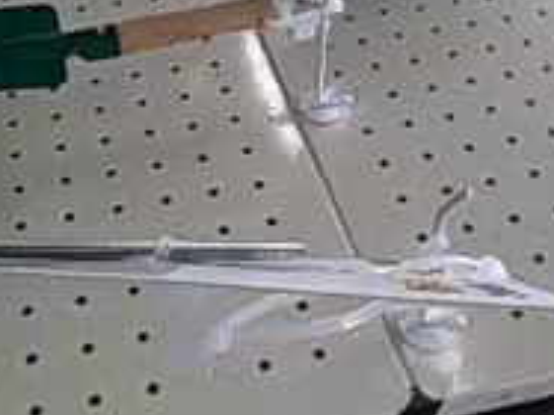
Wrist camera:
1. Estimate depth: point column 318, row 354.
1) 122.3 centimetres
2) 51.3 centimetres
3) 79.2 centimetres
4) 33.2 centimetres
4) 33.2 centimetres
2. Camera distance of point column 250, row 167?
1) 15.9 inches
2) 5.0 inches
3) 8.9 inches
1) 15.9 inches
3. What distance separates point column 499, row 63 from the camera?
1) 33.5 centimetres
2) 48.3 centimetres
2) 48.3 centimetres
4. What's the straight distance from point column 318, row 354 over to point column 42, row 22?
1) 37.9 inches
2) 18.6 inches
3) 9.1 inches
3) 9.1 inches
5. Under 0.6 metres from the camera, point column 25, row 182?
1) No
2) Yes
2) Yes
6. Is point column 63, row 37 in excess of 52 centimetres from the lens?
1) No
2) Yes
1) No
